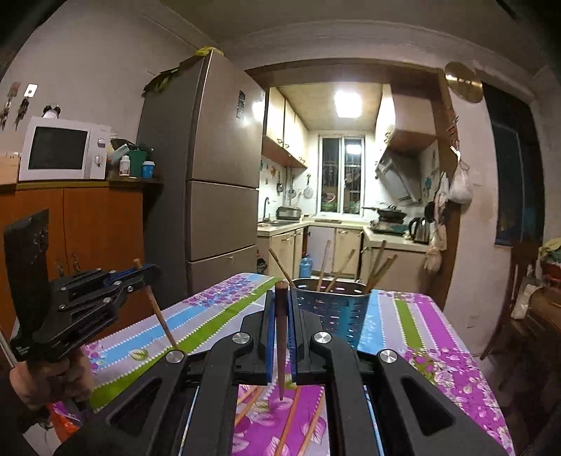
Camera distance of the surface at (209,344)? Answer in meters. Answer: 0.394
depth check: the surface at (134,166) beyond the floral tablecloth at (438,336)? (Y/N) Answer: Y
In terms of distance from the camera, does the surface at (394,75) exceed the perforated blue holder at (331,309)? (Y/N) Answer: Y
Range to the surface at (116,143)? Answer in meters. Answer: 0.785
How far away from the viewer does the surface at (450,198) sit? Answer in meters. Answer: 0.998
